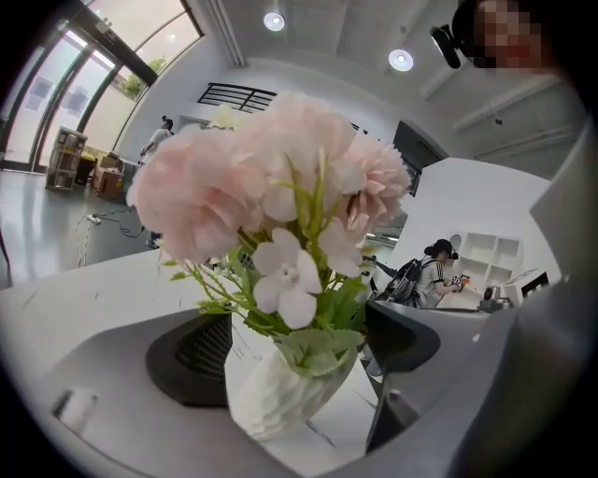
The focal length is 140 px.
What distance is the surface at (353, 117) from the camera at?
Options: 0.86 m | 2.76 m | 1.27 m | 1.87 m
2.76 m
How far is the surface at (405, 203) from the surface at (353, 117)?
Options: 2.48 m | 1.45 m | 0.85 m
2.48 m
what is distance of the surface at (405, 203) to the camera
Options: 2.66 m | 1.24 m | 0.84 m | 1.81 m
2.66 m
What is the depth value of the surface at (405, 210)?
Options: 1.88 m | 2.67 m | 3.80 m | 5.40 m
2.67 m
